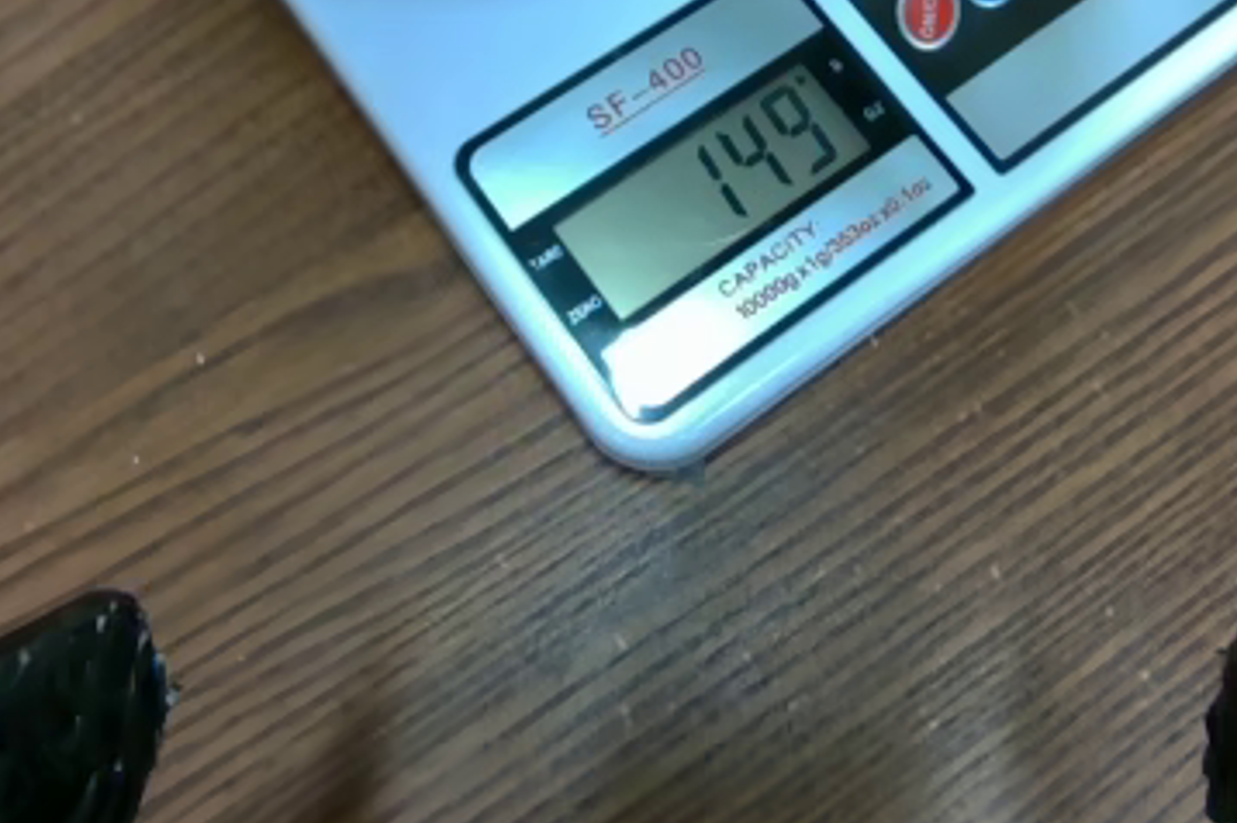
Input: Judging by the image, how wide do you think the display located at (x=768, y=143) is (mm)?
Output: 20 millimetres
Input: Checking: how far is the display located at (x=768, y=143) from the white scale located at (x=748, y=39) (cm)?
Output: 1.9 centimetres
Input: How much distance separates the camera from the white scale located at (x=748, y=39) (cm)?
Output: 19.1 centimetres
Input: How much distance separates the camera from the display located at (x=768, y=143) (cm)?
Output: 18.5 centimetres
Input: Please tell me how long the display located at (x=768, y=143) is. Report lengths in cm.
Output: 5.0 centimetres
